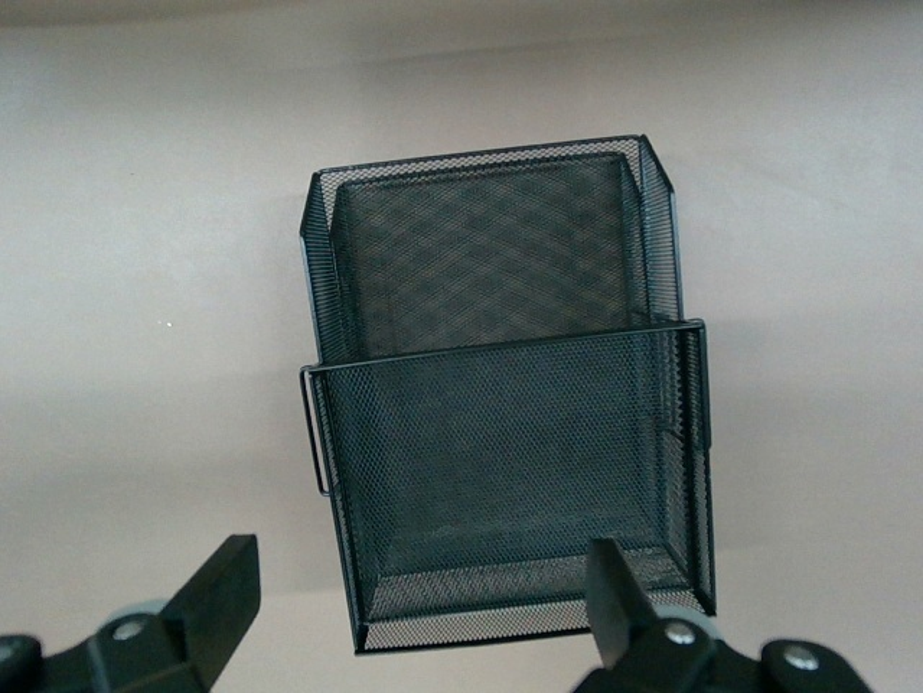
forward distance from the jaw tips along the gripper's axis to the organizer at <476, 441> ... 32.2 centimeters
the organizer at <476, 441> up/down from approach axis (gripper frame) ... 5.9 centimeters down
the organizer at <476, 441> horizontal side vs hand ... right
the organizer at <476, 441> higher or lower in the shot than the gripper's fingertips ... higher
